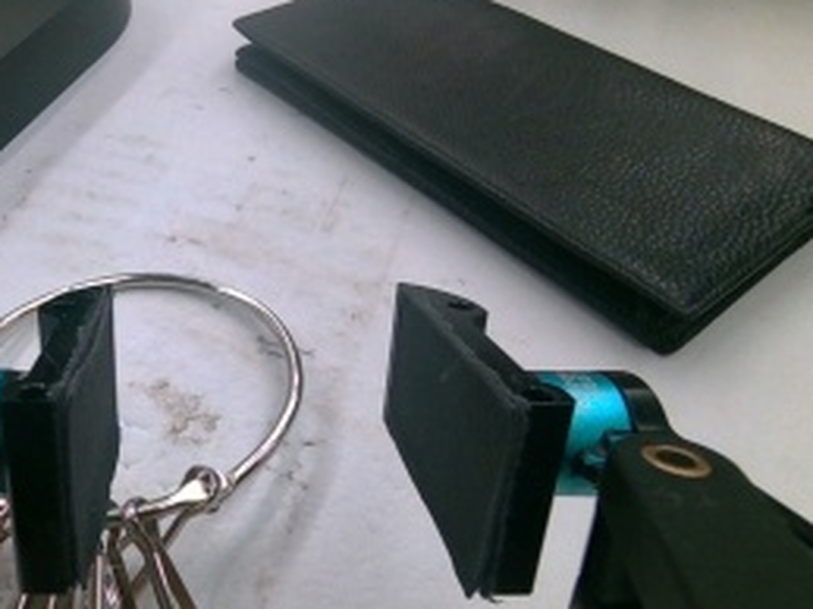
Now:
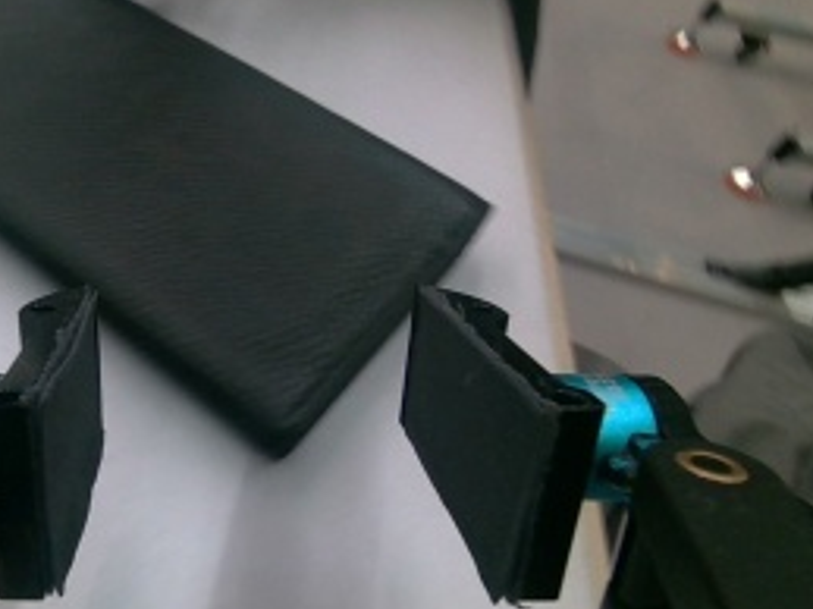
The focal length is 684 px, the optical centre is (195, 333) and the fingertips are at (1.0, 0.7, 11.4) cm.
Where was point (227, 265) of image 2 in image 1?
[621, 202]
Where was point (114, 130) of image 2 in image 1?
[511, 102]
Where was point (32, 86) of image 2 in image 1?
[439, 69]
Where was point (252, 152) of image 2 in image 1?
[632, 120]
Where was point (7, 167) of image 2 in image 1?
[431, 128]
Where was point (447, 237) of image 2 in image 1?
out of view
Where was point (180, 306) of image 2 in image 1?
[586, 229]
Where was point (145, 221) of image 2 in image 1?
[548, 168]
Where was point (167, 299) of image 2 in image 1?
[575, 224]
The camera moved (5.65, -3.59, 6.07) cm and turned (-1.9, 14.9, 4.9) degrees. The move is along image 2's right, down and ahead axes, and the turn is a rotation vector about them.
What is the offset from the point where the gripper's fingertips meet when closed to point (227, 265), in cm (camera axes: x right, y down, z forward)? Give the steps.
Match in image 1: (621, 202)
Lens distortion: small
Without the rotation = (621, 202) rotated by (1.9, -14.9, -4.9) degrees = (395, 169)
Parallax in x = 395 - 227 = 168 px
Pixels from centre = 395 - 195 = 200 px
Depth = (focal length * move right - pixels from centre * move ahead) / parallax = (684 * 5.65 - 200 * 6.07) / 168 = (3864.6 - 1214) / 168 = 2650.6 / 168 = 15.8 cm
Right of the camera = (x - centre x) * depth / focal length = (227 - 195) * 15.8 / 684 = 0.7 cm
Down from the camera = (y - centre y) * depth / focal length = (265 - 333) * 15.8 / 684 = -1.6 cm
From the fingertips = (right, down, depth) - fingertips = (0.7, -1.6, 15.8) - (1.0, 0.7, 11.4) = (-0.3, -2.3, 4.4) cm
Between the fingers? no
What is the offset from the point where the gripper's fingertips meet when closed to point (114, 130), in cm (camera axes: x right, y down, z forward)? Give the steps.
Match in image 1: (511, 102)
Lens distortion: small
Without the rotation = (511, 102) rotated by (1.9, -14.9, -4.9) degrees = (297, 78)
Parallax in x = 297 - 114 = 183 px
Pixels from centre = 297 - 195 = 102 px
Depth = (focal length * move right - pixels from centre * move ahead) / parallax = (684 * 5.65 - 102 * 6.07) / 183 = (3864.6 - 619.14) / 183 = 3245.46 / 183 = 17.7 cm
Right of the camera = (x - centre x) * depth / focal length = (114 - 195) * 17.7 / 684 = -2.1 cm
Down from the camera = (y - centre y) * depth / focal length = (130 - 333) * 17.7 / 684 = -5.3 cm
From the fingertips = (right, down, depth) - fingertips = (-2.1, -5.3, 17.7) - (1.0, 0.7, 11.4) = (-3.1, -6.0, 6.3) cm
Between the fingers? no
